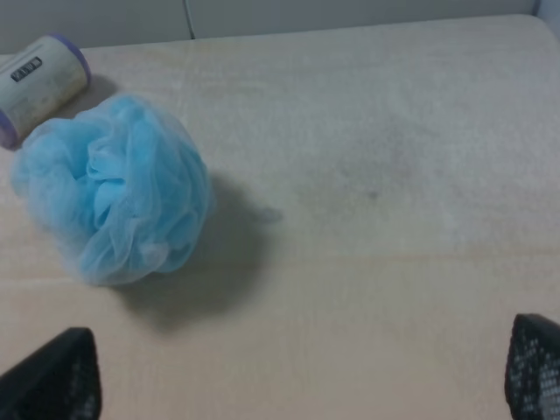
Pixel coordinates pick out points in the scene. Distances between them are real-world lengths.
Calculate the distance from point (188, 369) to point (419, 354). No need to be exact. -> 17 cm
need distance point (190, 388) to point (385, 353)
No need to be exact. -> 14 cm
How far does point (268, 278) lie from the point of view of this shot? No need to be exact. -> 43 cm
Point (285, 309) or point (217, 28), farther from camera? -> point (217, 28)
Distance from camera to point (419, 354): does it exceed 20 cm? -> yes
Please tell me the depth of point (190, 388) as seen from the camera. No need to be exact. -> 37 cm
